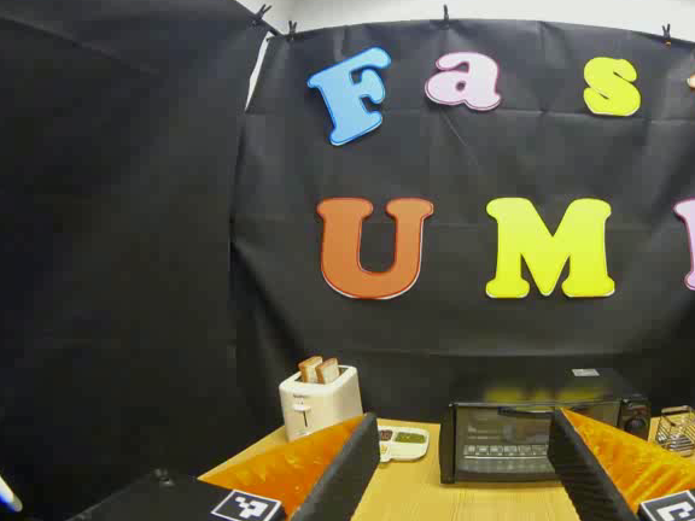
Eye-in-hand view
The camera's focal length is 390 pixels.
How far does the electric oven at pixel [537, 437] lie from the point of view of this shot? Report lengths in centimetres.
The camera is 47.6 cm from the electric oven at pixel [537, 437].

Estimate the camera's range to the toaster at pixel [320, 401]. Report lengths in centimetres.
About 66.3 cm.

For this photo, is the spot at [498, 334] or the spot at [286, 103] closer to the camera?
The closer one is the spot at [498, 334].

